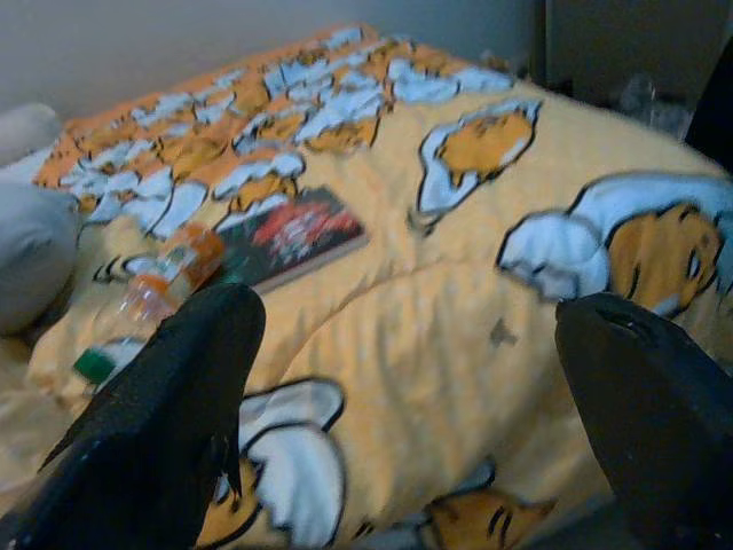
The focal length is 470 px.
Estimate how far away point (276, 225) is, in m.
0.562
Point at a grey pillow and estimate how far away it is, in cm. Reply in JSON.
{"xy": [39, 218], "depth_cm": 45.3}
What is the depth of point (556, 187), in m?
0.478
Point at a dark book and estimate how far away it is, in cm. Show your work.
Pixel: (291, 240)
Edges: (215, 276), (348, 210)
Apparent size = √((348 − 215)² + (276 − 210)²) = 148 px
True size ≈ 16.4 cm
Depth = focal length × true size ÷ apparent size = 470 × 16.4 ÷ 148 = 52.1 cm
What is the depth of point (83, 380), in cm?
43.9
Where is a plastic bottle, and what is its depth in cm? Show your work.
Pixel: (126, 321)
Edges: (78, 374), (211, 232)
Apparent size = √((211 − 78)² + (374 − 232)²) = 195 px
True size ≈ 17.9 cm
Depth = focal length × true size ÷ apparent size = 470 × 17.9 ÷ 195 = 43.1 cm
